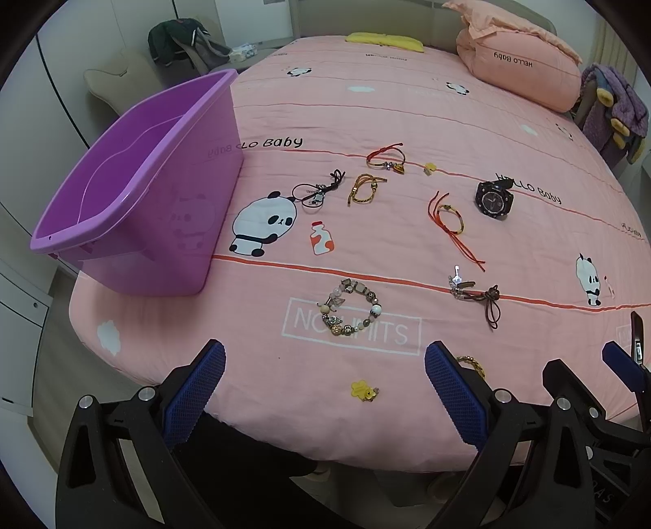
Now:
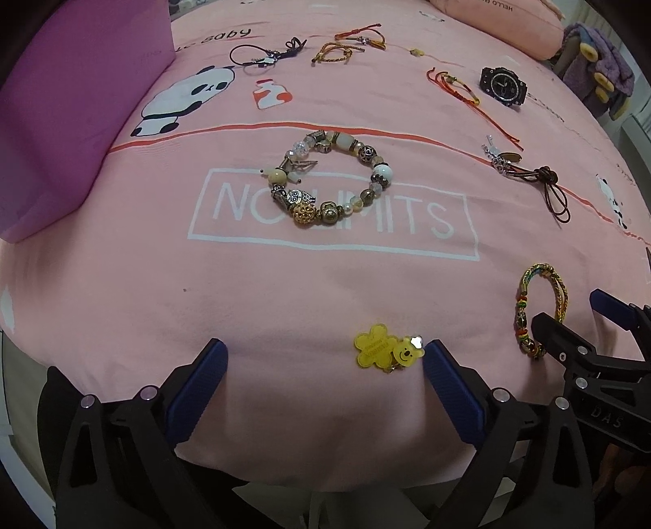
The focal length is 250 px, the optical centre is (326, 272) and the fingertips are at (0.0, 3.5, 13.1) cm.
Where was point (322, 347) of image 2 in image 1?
[337, 387]
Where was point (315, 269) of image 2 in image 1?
[338, 355]
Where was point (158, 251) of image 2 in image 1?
[264, 338]
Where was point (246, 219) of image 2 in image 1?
[309, 329]
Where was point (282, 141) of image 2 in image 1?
[327, 284]
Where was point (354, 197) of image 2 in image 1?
[360, 323]
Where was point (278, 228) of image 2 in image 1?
[324, 335]
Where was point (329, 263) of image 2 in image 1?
[345, 353]
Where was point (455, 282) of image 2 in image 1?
[402, 365]
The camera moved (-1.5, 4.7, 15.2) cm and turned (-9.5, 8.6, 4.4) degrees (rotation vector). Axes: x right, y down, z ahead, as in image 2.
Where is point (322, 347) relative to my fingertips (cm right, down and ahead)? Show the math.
Same point in image 1: (337, 387)
Lens distortion: too large to triangulate
Depth ≈ 10.2 cm
Right of the camera = (x - centre x) · depth / focal length = (322 - 326) · 10.2 / 250 = -0.2 cm
Down from the camera = (y - centre y) · depth / focal length = (347 - 272) · 10.2 / 250 = 3.1 cm
Offset = (right, down, depth) - fingertips = (-0.2, 3.1, 10.2) - (0.0, 3.5, 13.1) = (-0.2, -0.4, -2.9) cm
Is that point where the fingertips would close? maybe
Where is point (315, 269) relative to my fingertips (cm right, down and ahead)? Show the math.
Same point in image 1: (338, 355)
Lens distortion: too large to triangulate
Depth ≈ 11.3 cm
Right of the camera = (x - centre x) · depth / focal length = (315 - 326) · 11.3 / 250 = -0.5 cm
Down from the camera = (y - centre y) · depth / focal length = (269 - 272) · 11.3 / 250 = -0.1 cm
Offset = (right, down, depth) - fingertips = (-0.5, -0.1, 11.3) - (0.0, 3.5, 13.1) = (-0.5, -3.6, -1.8) cm
Is that point where the fingertips would close? no
